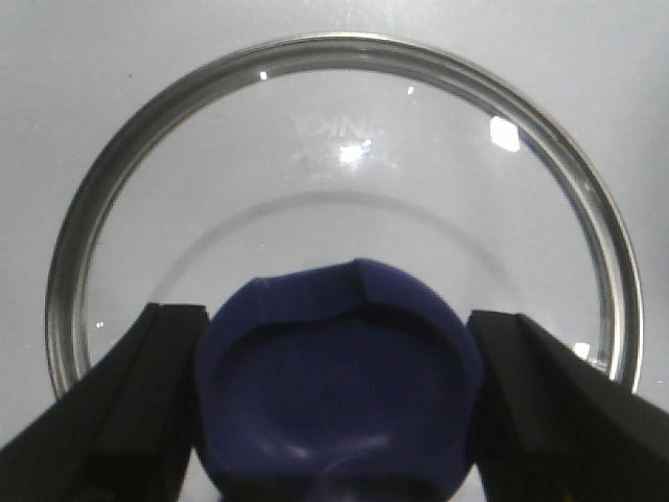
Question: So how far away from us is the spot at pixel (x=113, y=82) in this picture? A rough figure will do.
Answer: about 21 centimeters

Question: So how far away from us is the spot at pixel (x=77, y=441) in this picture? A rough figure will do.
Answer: about 7 centimeters

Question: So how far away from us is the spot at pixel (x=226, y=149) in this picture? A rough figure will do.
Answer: about 21 centimeters

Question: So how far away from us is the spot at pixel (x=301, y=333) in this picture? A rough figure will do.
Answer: about 9 centimeters

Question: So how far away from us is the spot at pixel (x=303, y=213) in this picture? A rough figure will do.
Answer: about 21 centimeters

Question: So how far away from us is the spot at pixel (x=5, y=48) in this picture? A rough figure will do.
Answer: about 21 centimeters

